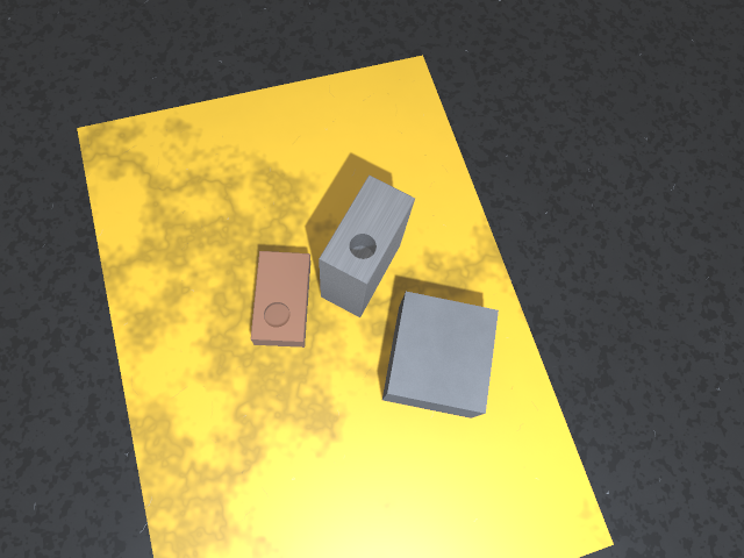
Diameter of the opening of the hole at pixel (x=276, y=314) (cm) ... 1.7
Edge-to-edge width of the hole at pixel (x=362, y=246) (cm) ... 1.6
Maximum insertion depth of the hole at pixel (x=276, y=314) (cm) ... 0.5
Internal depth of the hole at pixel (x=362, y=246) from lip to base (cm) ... 2.0
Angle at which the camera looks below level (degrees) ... 72
